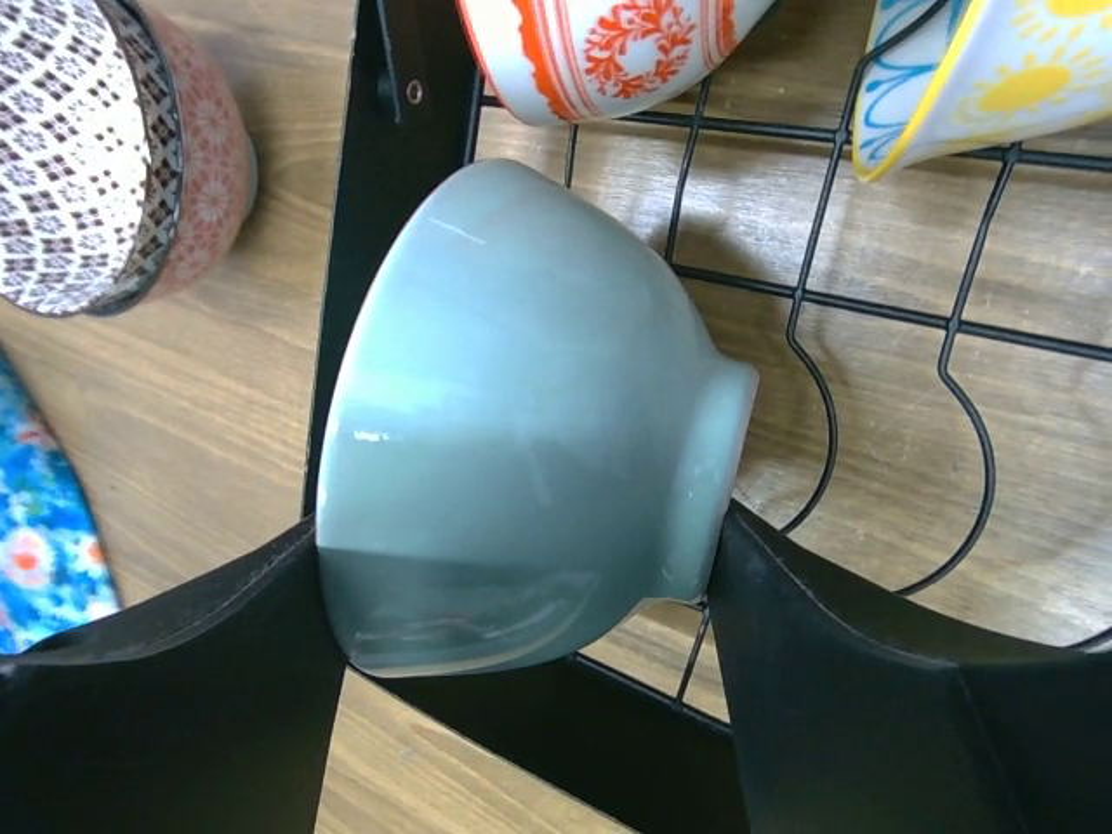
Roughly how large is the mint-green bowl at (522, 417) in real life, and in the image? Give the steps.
Actual span ≈ 9.2 cm
Opposite edges: (475, 671), (592, 206)
Span in pixels = √((592 - 475)² + (671 - 206)²) = 479 px
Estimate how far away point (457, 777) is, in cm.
28.5
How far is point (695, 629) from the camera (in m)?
0.221
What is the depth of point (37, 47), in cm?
20.1
